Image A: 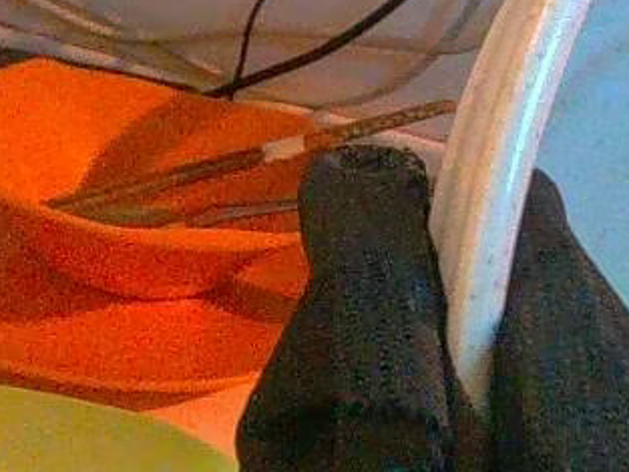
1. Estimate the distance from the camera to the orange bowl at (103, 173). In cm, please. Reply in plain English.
In camera coordinates, the orange bowl at (103, 173) has a depth of 41.1 cm.
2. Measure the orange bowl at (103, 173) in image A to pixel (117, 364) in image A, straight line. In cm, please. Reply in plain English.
The Euclidean distance from the orange bowl at (103, 173) in image A to pixel (117, 364) in image A measures 13.0 cm.
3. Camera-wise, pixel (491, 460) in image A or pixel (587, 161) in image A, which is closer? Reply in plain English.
Measured from the camera, the closer of pixel (491, 460) in image A and pixel (587, 161) in image A is pixel (491, 460) in image A.
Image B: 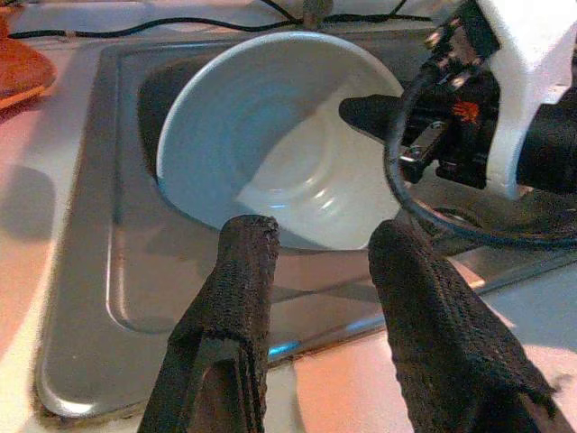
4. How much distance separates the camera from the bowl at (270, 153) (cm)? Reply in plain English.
Relative to the camera, the bowl at (270, 153) sits at a depth of 24.1 cm.
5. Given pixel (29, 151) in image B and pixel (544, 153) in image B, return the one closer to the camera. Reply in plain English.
Depth-wise, of pixel (29, 151) in image B and pixel (544, 153) in image B, the nearer is pixel (544, 153) in image B.
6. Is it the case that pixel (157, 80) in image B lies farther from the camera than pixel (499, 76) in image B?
yes
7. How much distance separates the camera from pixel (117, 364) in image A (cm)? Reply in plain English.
The z-distance from the camera to pixel (117, 364) in image A is 31.2 cm.
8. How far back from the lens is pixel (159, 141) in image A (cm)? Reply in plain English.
Pixel (159, 141) in image A appears at a camera distance of 42.5 cm.
